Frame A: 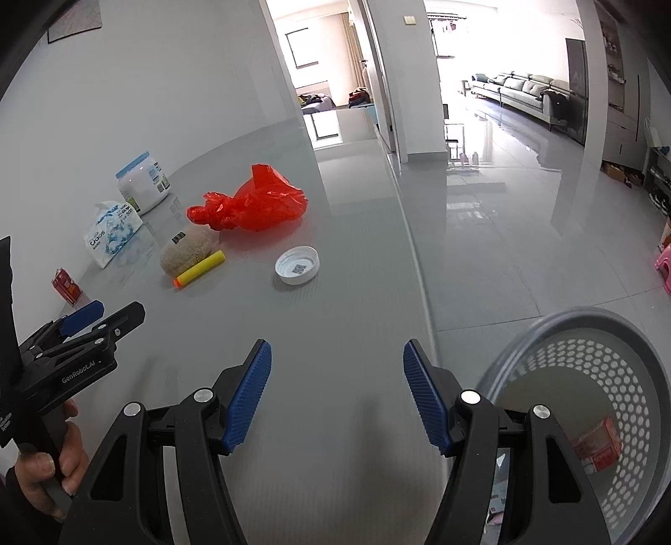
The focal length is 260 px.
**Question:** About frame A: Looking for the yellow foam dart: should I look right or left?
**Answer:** Left.

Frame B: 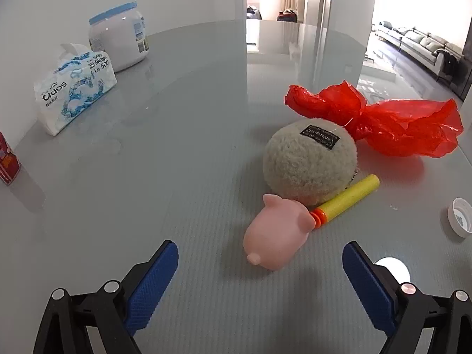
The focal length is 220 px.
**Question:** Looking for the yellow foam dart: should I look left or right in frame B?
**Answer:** Right.

